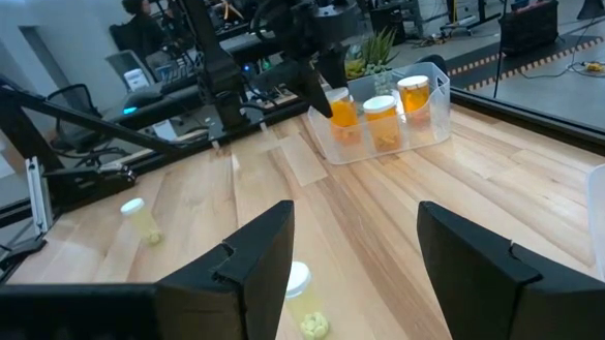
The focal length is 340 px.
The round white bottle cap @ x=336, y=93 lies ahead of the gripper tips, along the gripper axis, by 39.1 centimeters.
